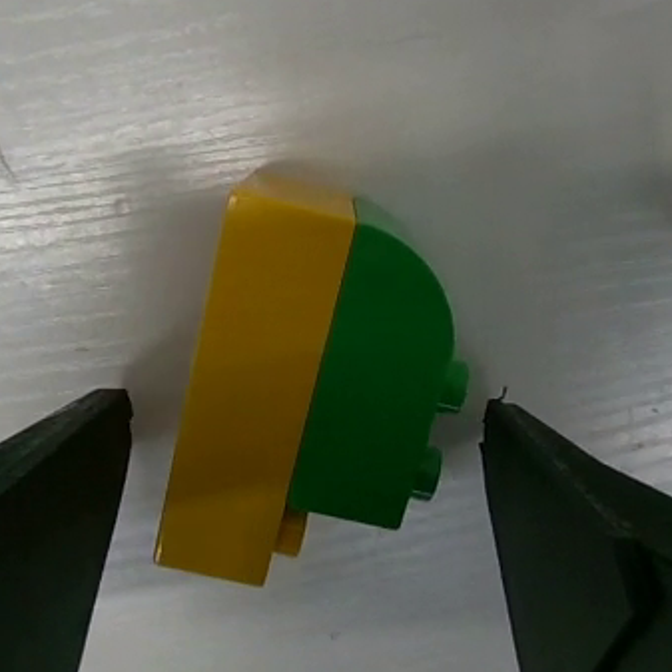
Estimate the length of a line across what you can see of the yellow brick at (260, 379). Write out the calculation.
Actual size: about 1.9 cm
Opposite edges: (194, 366), (311, 389)
Size in pixels = sqrt((311 - 194)^2 + (389 - 366)^2) = 119 px
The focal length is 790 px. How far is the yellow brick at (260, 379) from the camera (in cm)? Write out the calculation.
Distance from the camera = focal length * actual size / size in pixels = 790 * 1.9 / 119 = 12.6 cm
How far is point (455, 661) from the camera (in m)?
0.172
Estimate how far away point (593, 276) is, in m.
0.149
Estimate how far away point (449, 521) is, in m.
0.162
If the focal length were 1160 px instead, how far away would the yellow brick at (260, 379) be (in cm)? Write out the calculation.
Distance from the camera = focal length * actual size / size in pixels = 1160 * 1.9 / 119 = 18.5 cm
